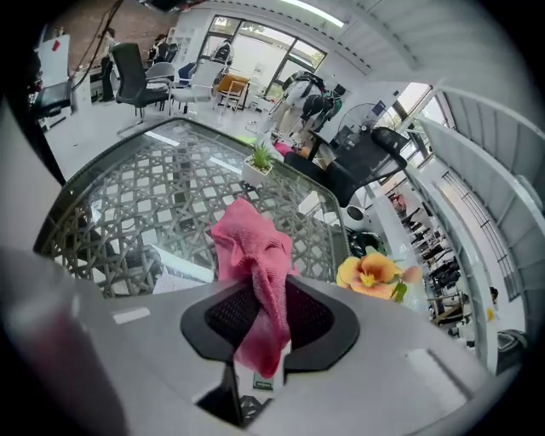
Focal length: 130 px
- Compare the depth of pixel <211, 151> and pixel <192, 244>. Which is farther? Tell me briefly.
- Pixel <211, 151> is farther.
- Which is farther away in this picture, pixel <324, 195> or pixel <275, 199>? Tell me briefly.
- That's pixel <324, 195>.
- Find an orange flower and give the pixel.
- <372, 273>
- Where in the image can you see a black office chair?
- <375, 157>
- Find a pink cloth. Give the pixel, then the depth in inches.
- <252, 243>, 4.2 inches
